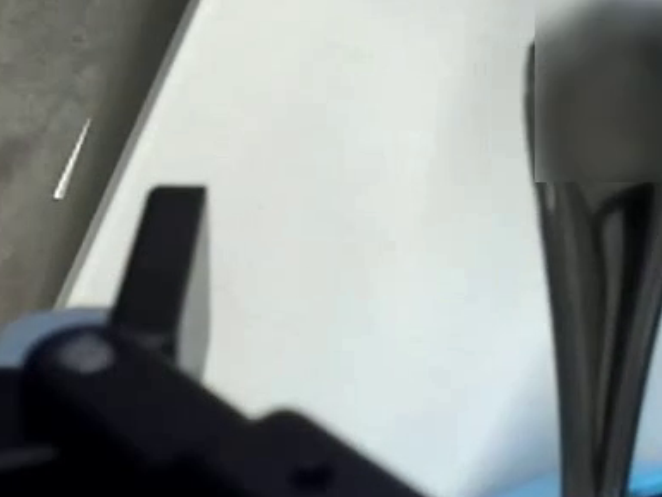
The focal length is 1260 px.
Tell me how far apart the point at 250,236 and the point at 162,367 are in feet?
0.428

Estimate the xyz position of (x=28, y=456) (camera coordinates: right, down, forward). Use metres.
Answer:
(-0.027, 0.018, 0.114)

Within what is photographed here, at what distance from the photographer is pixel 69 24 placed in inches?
42.25

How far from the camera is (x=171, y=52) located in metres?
0.238

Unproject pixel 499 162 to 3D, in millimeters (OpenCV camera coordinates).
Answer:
(33, -17, 247)

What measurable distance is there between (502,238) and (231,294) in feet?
0.179

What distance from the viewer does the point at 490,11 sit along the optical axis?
0.785 feet

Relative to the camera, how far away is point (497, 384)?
25.8cm

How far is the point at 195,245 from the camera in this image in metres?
0.142

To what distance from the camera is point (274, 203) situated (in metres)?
0.244

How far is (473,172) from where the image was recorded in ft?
0.811

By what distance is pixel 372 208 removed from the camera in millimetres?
247
